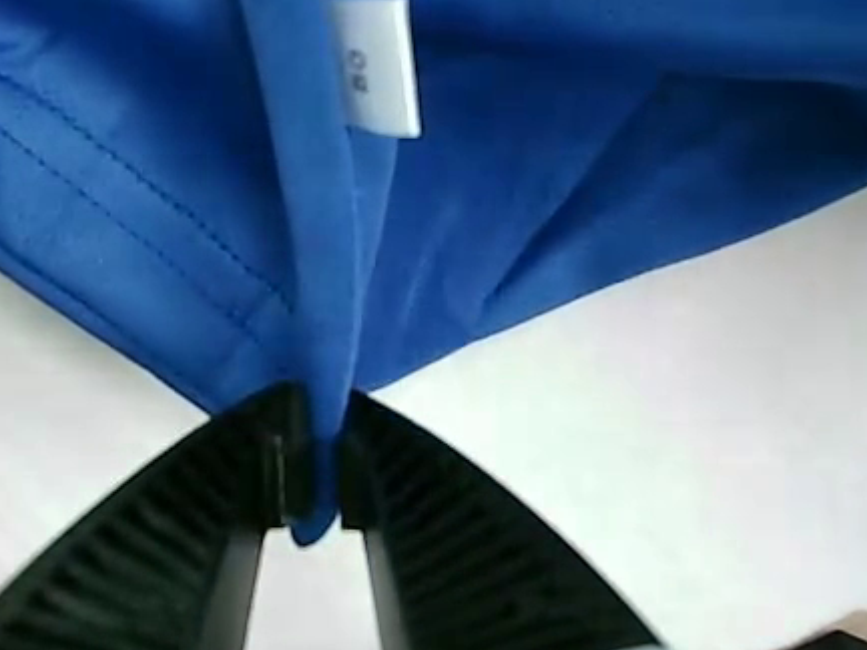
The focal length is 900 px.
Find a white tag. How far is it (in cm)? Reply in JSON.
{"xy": [376, 65], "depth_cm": 14.0}
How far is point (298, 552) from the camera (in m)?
0.195
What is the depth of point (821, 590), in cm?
19.6
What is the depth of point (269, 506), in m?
0.119
